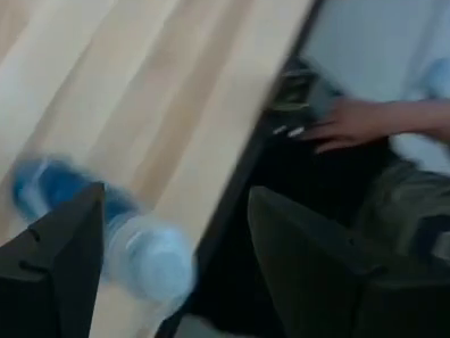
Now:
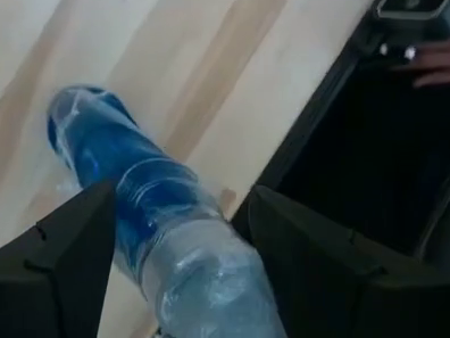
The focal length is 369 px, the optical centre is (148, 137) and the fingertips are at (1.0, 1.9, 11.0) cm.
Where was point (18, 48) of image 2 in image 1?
[16, 140]
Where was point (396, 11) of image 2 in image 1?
[282, 104]
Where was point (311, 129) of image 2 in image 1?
[239, 190]
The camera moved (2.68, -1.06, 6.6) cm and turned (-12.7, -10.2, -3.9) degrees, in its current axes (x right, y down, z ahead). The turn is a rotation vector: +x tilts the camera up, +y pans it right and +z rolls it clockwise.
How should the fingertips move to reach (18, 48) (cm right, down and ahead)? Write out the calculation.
Same point in image 1: (16, 140)
Lens distortion: small
Without the rotation = (16, 140) rotated by (12.7, 10.2, 3.9) degrees = (87, 52)
Disparity in x = 87 - 18 = 69 px
Pixels from centre = 87 - 148 = -61 px
Depth = (focal length · move right - pixels from centre · move ahead) / disparity = (369 · 2.68 - (-61) · 6.6) / 69 = (988.92 - (-402.6)) / 69 = 1391.52 / 69 = 20.2 cm
Right of the camera = (x - centre x) · depth / focal length = (18 - 148) · 20.2 / 369 = -7.1 cm
Down from the camera = (y - centre y) · depth / focal length = (48 - 137) · 20.2 / 369 = -4.9 cm
From the fingertips = (right, down, depth) - fingertips = (-7.1, -4.9, 20.2) - (1.0, 1.9, 11.0) = (-8.1, -6.8, 9.2) cm
Between the fingers? no
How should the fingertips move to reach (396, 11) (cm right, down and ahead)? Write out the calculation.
Same point in image 1: (282, 104)
Lens distortion: small, but the point shifts too little to triangulate reliably
Depth ≈ 25.3 cm
Right of the camera ≈ 17.2 cm
Down from the camera ≈ -8.7 cm
From the fingertips = (right, down, depth) - fingertips = (17.2, -8.7, 25.3) - (1.0, 1.9, 11.0) = (16.2, -10.6, 14.3) cm
Between the fingers? no
